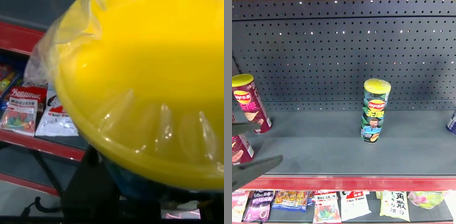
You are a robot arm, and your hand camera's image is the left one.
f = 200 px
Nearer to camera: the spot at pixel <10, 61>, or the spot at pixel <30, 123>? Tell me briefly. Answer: The nearer one is the spot at pixel <30, 123>.
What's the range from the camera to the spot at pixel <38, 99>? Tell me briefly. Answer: It's about 73.8 centimetres away.
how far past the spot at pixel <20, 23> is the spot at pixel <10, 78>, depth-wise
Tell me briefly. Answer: 46.9 centimetres more distance.
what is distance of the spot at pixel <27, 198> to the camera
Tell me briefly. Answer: The spot at pixel <27, 198> sits about 104.6 centimetres away.
